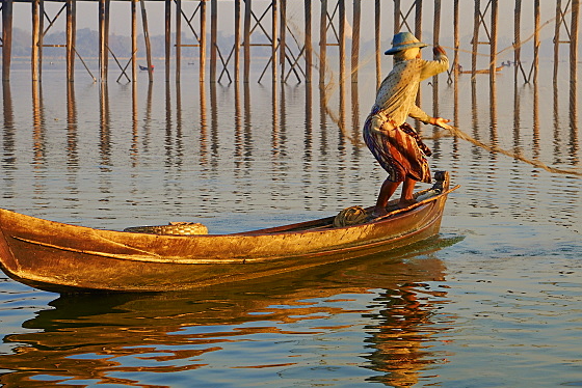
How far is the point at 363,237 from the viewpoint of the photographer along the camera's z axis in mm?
10543

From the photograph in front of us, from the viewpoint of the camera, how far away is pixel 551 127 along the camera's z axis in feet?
84.1

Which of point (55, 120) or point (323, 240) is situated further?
point (55, 120)

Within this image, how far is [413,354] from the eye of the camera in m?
7.47

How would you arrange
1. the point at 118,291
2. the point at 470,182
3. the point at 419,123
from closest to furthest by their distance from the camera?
1. the point at 118,291
2. the point at 470,182
3. the point at 419,123

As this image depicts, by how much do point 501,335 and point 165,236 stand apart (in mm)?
2795

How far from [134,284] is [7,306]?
1.05 meters

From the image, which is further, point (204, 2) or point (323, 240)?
point (204, 2)

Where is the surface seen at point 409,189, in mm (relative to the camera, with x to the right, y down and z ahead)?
(1293, -52, 11578)

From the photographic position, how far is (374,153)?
37.8ft

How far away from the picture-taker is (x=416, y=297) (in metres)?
9.25

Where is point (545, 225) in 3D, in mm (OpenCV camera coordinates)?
(3029, 376, 12742)

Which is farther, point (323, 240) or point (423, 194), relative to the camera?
point (423, 194)

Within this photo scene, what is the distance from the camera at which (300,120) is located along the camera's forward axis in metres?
28.4

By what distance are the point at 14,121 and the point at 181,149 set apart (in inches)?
343

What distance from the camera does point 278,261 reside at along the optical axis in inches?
380

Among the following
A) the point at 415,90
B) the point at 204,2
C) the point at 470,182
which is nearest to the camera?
the point at 415,90

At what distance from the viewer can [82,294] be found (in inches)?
342

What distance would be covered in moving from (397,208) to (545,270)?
1.81 m

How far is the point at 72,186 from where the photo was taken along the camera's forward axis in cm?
1578

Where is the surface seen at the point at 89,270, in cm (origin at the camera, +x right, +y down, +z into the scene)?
(-159, 60, 840)

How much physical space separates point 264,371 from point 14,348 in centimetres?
185

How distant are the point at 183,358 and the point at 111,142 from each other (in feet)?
50.6
